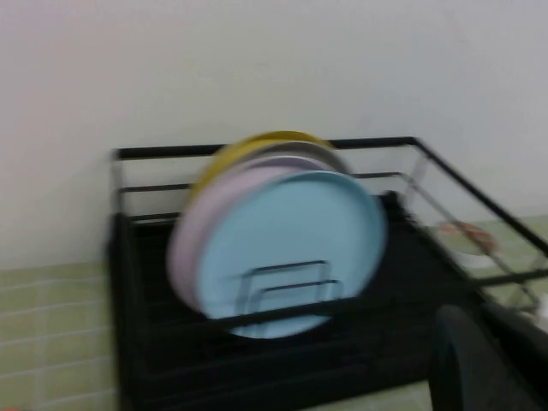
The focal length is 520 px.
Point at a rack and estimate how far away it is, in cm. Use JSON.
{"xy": [181, 363], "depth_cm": 50.6}
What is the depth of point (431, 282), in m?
0.65
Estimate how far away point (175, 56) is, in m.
0.55
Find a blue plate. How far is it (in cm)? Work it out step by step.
Position in the image: (314, 218)
Endpoints: (201, 255), (384, 224)
Size in pixels = sqrt((384 - 201)**2 + (255 - 224)**2) = 186 px
Actual size ~ 19.4 cm
Distance from the camera = focal length * actual size / size in pixels = 520 * 19.4 / 186 = 54.2 cm
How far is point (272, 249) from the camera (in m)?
0.52
